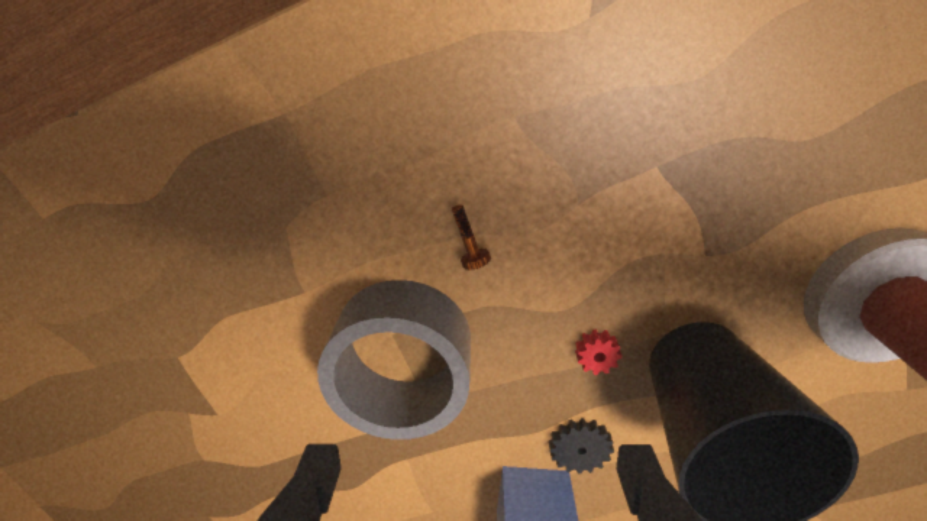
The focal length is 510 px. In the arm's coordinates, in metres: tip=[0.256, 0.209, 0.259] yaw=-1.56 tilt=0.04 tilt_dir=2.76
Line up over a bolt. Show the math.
Bolt: at (470, 242)
Going straight down, the gripper lands at: (480, 224)
Offset right in the picture ≈ -0.006 m
Offset up in the picture ≈ -0.007 m
Picture right, in the arm's axes = (cos(yaw), sin(yaw)) = (cos(-1.56), sin(-1.56)) = (0.011, -1.000)
Picture up, in the arm's axes = (-sin(yaw), cos(yaw)) = (1.000, 0.011)
Move = offset right × picture right + offset up × picture up = -0.006 × (0.011, -1.000) + (-0.007) × (1.000, 0.011) = (-0.007, 0.006) m
New position = tip + move = (0.256, 0.209) + (-0.007, 0.006) = (0.249, 0.215) m
Distance to move = √((-0.007)² + 0.006²) = 0.009 m
Lined up before the move (within 0.02 m)? 0.009 < 0.02, so yes
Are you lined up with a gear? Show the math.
Gear: at (597, 352)
Going straight down, the gripper lands at: (480, 224)
Offset right in the picture ≈ 0.080 m
Offset up in the picture ≈ -0.090 m
Picture right, in the arm's axes = (cos(yaw), sin(yaw)) = (cos(-1.56), sin(-1.56)) = (0.011, -1.000)
Picture up, in the arm's axes = (-sin(yaw), cos(yaw)) = (1.000, 0.011)
Move = offset right × picture right + offset up × picture up = 0.080 × (0.011, -1.000) + (-0.090) × (1.000, 0.011) = (-0.089, -0.081) m
New position = tip + move = (0.256, 0.209) + (-0.089, -0.081) = (0.167, 0.128) m
Distance to move = √((-0.089)² + (-0.081)²) = 0.120 m
Lined up (within 0.02 m)? 0.120 ≥ 0.02, so no
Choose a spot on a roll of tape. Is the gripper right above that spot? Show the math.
Roll of tape: at (387, 395)
Going straight down, the gripper lands at: (480, 224)
Offset right in the picture ≈ -0.067 m
Offset up in the picture ≈ -0.124 m
Picture right, in the arm's axes = (cos(yaw), sin(yaw)) = (cos(-1.56), sin(-1.56)) = (0.011, -1.000)
Picture up, in the arm's axes = (-sin(yaw), cos(yaw)) = (1.000, 0.011)
Move = offset right × picture right + offset up × picture up = -0.067 × (0.011, -1.000) + (-0.124) × (1.000, 0.011) = (-0.125, 0.066) m
New position = tip + move = (0.256, 0.209) + (-0.125, 0.066) = (0.131, 0.275) m
Distance to move = √((-0.125)² + 0.066²) = 0.141 m
Lined up (within 0.02 m)? 0.141 ≥ 0.02, so no
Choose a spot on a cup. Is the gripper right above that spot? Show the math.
Cup: at (751, 453)
Going straight down, the gripper lands at: (480, 224)
Offset right in the picture ≈ 0.173 m
Offset up in the picture ≈ -0.136 m
Picture right, in the arm's axes = (cos(yaw), sin(yaw)) = (cos(-1.56), sin(-1.56)) = (0.011, -1.000)
Picture up, in the arm's axes = (-sin(yaw), cos(yaw)) = (1.000, 0.011)
Move = offset right × picture right + offset up × picture up = 0.173 × (0.011, -1.000) + (-0.136) × (1.000, 0.011) = (-0.134, -0.174) m
New position = tip + move = (0.256, 0.209) + (-0.134, -0.174) = (0.122, 0.035) m
Distance to move = √((-0.134)² + (-0.174)²) = 0.220 m
Lined up (within 0.02 m)? 0.220 ≥ 0.02, so no
